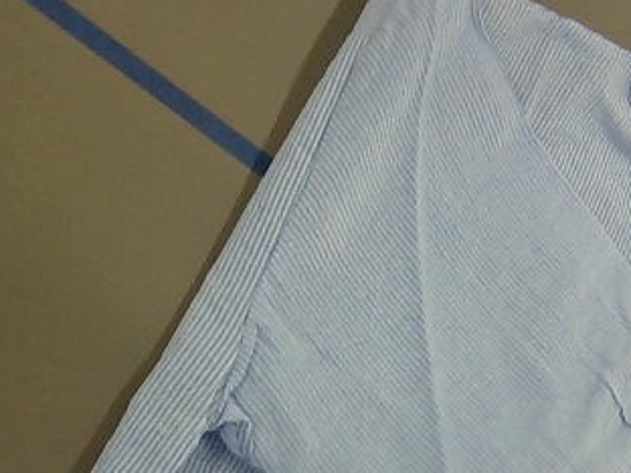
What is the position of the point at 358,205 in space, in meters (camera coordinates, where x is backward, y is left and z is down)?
(-0.413, -0.019, -0.013)

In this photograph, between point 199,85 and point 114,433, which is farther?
point 199,85

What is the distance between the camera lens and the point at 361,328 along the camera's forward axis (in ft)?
1.324

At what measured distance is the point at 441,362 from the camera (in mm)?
419

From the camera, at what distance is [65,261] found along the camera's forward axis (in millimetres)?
357

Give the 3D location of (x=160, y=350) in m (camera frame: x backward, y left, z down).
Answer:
(-0.367, 0.061, 0.045)

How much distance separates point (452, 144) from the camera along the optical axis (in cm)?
43.7

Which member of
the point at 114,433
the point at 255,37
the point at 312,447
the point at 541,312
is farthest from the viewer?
the point at 541,312

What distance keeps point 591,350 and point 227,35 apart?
0.729 feet

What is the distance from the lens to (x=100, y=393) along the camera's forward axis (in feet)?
1.159

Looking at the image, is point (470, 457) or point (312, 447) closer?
point (312, 447)

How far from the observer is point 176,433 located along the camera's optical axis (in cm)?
35.0

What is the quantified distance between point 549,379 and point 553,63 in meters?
0.153

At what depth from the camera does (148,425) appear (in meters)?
0.350

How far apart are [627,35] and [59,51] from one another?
11.67 inches

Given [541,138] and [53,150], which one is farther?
[541,138]

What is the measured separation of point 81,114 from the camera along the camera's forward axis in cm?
37.0

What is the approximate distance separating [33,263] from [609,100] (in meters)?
0.292

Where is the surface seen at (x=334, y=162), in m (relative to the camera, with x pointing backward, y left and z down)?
(-0.409, -0.008, -0.031)

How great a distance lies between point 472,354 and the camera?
427 millimetres

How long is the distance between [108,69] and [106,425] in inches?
5.58

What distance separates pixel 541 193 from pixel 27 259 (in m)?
0.239

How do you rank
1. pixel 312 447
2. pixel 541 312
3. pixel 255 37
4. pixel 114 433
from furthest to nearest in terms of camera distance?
pixel 541 312
pixel 255 37
pixel 312 447
pixel 114 433
